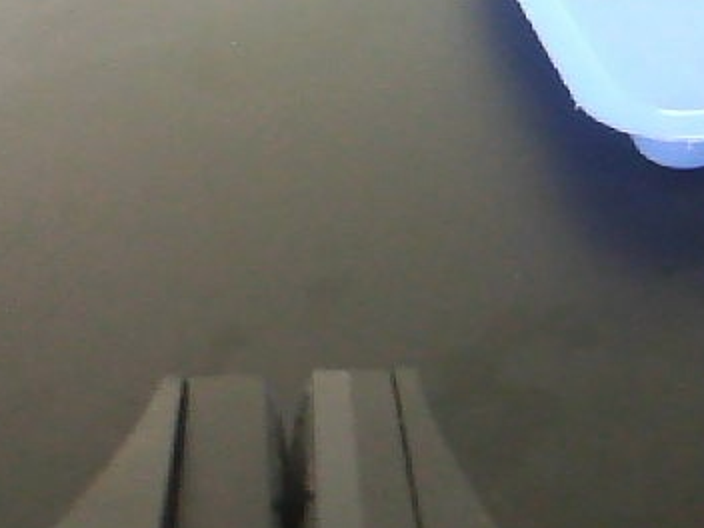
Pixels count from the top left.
Of the spot at (x=129, y=421) and the spot at (x=571, y=125), which is a longer way from the camera? Answer: That's the spot at (x=571, y=125).
Along the viewing direction, how far away is the spot at (x=545, y=467)? Round it. Answer: Depth: 0.25 m.
Depth difference? the spot at (x=139, y=343) vs. the spot at (x=211, y=407). Round it. Answer: Depth difference is 0.20 m.
Camera-to-spot at (x=121, y=131) range? Round it. Answer: Approximately 0.40 m.
How much distance separates the camera from the spot at (x=101, y=505)? Round it. Answer: Maybe 0.09 m.
Tell me how far it is between the spot at (x=211, y=407) and the spot at (x=571, y=125). Round it. Answer: Somewhere around 0.27 m.
